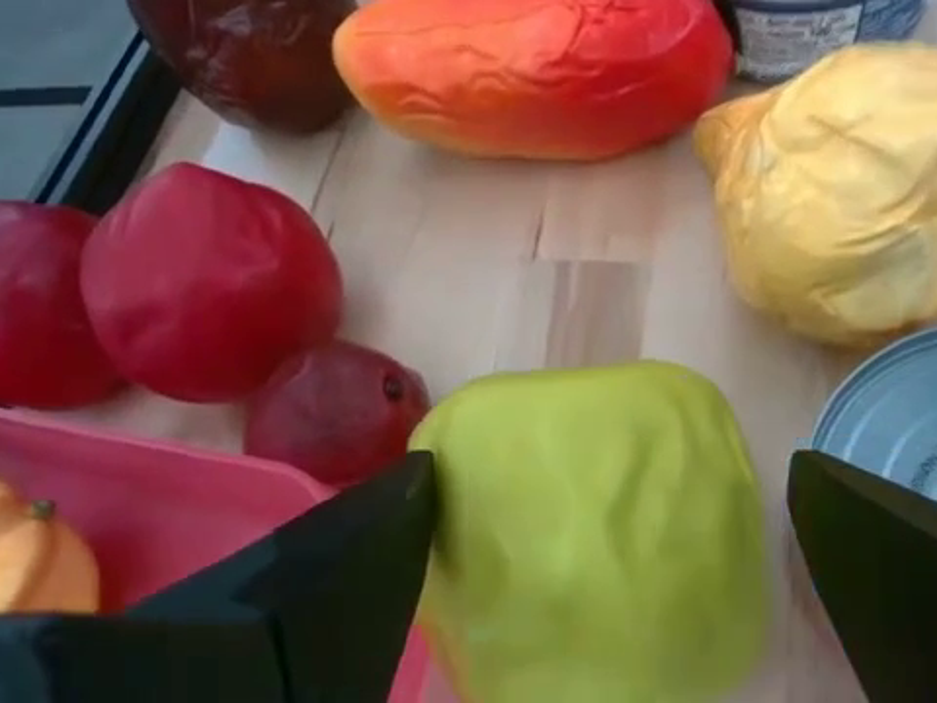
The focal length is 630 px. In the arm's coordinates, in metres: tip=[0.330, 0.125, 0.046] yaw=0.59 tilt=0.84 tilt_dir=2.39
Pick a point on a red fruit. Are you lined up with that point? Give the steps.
Red fruit: pixel (338, 409)
Spot straight below the gripper: (624, 467)
Error right in the picture ≈ -0.072 m
Error up in the picture ≈ 0.024 m
Picture right, in the arm's axes = (cos(yaw), sin(yaw)) = (cos(0.59), sin(0.59)) = (0.831, 0.556)
Picture up, in the arm's axes = (-sin(yaw), cos(yaw)) = (-0.556, 0.831)
Move = error right · picture right + error up · picture up = -0.072 · (0.831, 0.556) + 0.024 · (-0.556, 0.831) = (-0.073, -0.020) m
Goal = tip + move = (0.330, 0.125) + (-0.073, -0.020) = (0.257, 0.105) m
Distance to move = √((-0.073)² + (-0.020)²) = 0.076 m
Lined up (within 0.02 m)? 0.076 ≥ 0.02, so no
